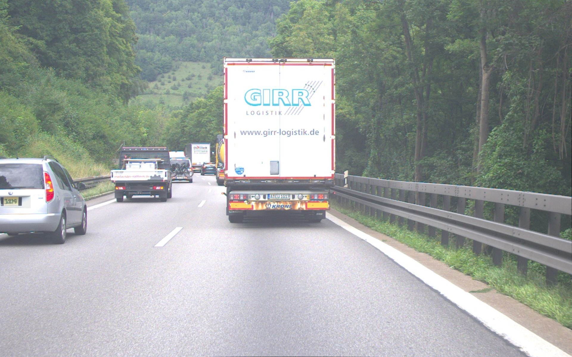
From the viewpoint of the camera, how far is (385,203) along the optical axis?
25.1m

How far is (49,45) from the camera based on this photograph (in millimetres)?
77988

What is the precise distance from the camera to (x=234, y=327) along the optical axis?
922cm

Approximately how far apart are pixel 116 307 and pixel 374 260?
5.98 metres

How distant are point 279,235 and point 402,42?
35.3 metres

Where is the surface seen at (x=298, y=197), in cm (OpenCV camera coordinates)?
(32, 52, 2316)

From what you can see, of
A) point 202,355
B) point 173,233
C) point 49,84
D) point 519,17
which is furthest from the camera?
point 49,84

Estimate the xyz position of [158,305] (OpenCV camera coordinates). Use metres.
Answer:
(-1.30, 1.34, 10.60)

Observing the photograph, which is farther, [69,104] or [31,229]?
[69,104]

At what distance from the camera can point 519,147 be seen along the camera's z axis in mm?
28420

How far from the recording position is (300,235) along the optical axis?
2062cm

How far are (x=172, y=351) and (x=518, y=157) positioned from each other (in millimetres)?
21556

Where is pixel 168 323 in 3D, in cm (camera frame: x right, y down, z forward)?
(-105, 134, 927)

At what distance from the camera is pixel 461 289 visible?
12.0m

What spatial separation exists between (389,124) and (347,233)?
34589 millimetres

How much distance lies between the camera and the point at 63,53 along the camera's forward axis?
259 feet

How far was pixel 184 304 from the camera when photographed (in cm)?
1072

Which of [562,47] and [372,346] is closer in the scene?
[372,346]

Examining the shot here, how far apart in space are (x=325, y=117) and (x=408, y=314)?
1300 cm

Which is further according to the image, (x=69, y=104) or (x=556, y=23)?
(x=69, y=104)

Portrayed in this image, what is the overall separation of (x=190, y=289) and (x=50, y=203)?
6.47m

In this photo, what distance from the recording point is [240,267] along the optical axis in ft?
47.1

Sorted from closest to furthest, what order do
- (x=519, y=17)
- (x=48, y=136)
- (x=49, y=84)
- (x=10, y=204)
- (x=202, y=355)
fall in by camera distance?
(x=202, y=355), (x=10, y=204), (x=519, y=17), (x=48, y=136), (x=49, y=84)
